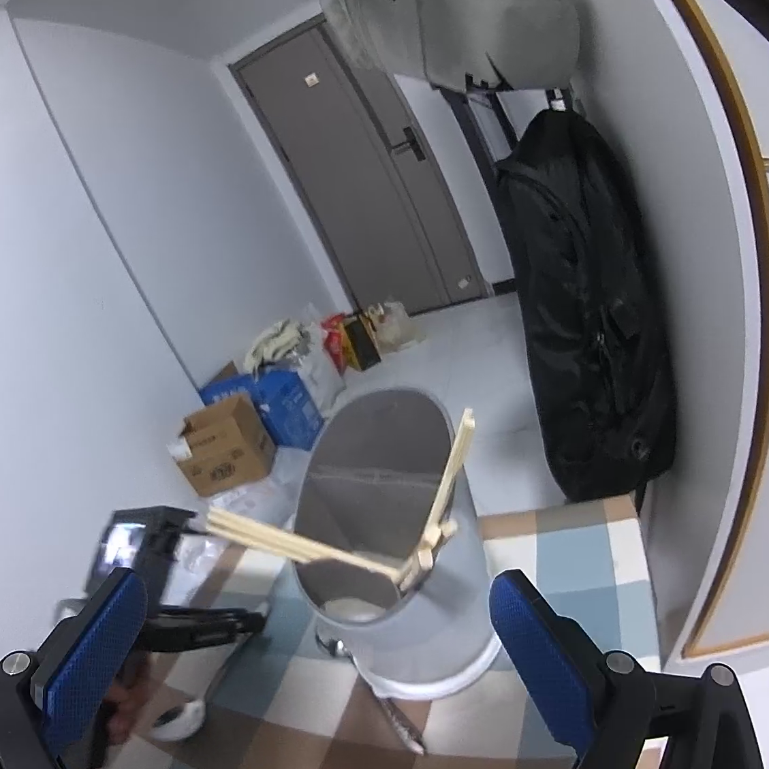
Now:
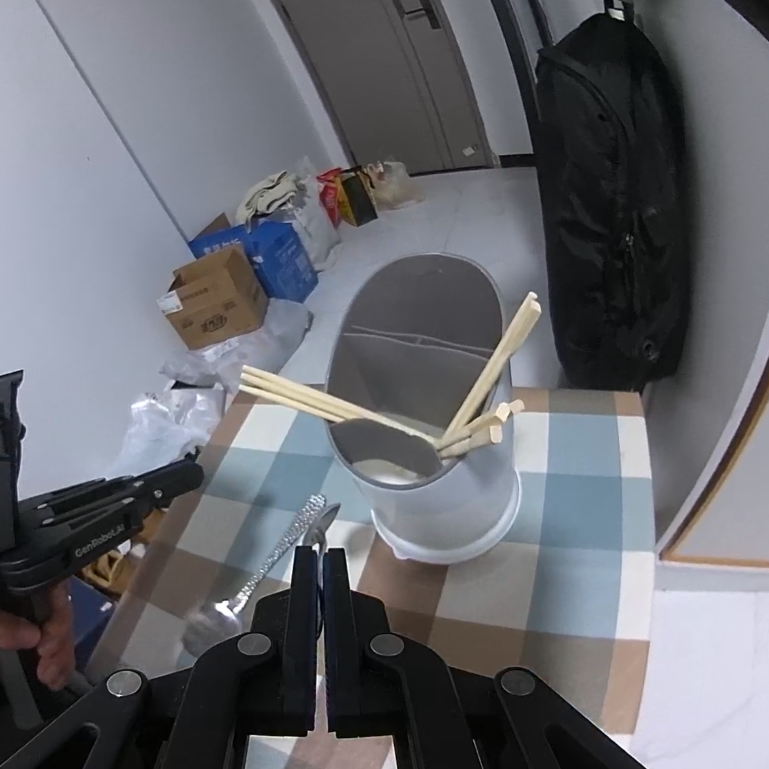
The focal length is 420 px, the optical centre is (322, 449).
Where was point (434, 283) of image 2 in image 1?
[392, 417]
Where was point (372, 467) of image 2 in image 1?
[345, 606]
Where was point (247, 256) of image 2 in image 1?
[254, 404]
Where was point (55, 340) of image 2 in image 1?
[67, 477]
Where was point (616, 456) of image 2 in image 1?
[609, 565]
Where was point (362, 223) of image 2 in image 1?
[366, 367]
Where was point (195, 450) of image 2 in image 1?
[195, 595]
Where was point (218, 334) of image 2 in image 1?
[227, 482]
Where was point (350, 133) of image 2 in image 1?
[351, 276]
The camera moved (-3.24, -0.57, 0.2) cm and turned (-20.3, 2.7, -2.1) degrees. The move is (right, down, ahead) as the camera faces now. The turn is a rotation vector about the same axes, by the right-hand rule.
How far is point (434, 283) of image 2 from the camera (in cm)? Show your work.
Match in image 1: (392, 417)
Lens distortion: too large to triangulate
Depth: about 22.5 cm
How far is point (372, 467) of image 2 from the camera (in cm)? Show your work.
Match in image 1: (345, 606)
Lens distortion: too large to triangulate
Depth: about 24.1 cm
